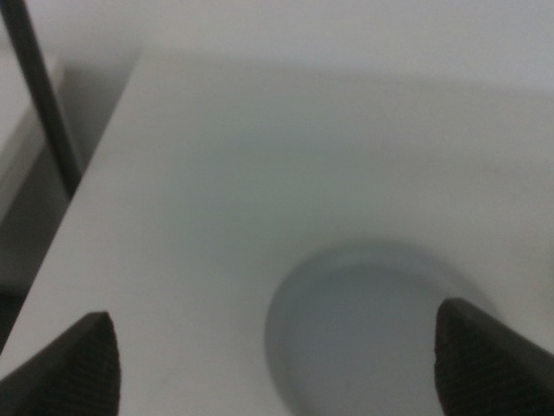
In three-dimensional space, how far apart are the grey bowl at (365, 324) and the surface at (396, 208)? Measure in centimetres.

12.4 centimetres

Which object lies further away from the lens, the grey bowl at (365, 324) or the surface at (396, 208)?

the surface at (396, 208)

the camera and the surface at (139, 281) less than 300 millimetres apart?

no

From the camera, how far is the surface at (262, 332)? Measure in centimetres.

39.3 centimetres

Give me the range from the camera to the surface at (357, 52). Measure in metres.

0.591 metres

